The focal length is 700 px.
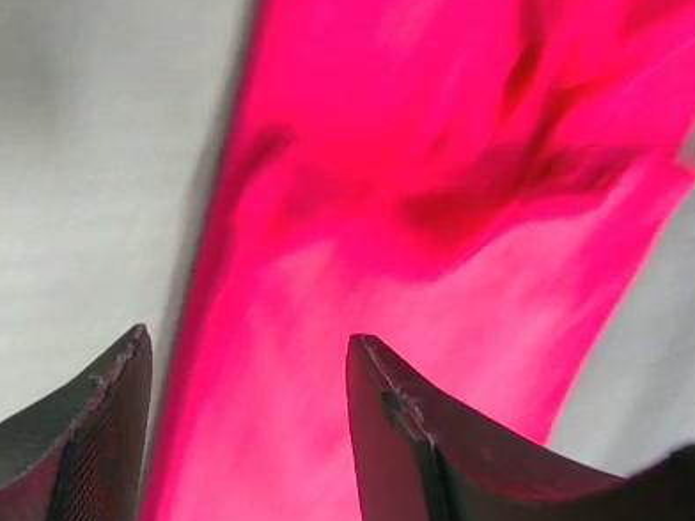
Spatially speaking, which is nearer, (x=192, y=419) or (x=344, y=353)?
(x=192, y=419)

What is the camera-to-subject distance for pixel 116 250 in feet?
0.68

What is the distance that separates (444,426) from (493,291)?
22.9 cm

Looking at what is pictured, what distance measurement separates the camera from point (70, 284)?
203 millimetres

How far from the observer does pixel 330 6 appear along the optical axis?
0.660ft

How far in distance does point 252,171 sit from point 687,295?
36.3 cm

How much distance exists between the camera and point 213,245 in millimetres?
220

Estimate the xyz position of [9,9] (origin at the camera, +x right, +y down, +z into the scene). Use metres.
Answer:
(-0.080, -0.060, 0.156)

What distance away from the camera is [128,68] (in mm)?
180

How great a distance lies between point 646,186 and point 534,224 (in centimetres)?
7.5

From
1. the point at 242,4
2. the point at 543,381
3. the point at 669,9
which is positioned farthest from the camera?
the point at 543,381

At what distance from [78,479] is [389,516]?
1.67 inches

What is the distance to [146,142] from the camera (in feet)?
0.64

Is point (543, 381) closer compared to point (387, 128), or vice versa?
point (387, 128)

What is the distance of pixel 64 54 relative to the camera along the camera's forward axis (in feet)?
0.55

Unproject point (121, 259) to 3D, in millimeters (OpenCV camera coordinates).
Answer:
(-70, 0, 210)

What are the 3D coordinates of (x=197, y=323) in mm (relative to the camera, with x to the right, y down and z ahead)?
(-51, 21, 231)

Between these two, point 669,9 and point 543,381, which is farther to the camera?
point 543,381

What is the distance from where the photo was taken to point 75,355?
218mm

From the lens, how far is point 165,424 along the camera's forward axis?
248 millimetres

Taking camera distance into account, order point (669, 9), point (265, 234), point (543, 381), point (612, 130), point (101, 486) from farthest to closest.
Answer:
point (543, 381) → point (612, 130) → point (669, 9) → point (265, 234) → point (101, 486)

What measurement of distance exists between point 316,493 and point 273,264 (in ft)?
0.40
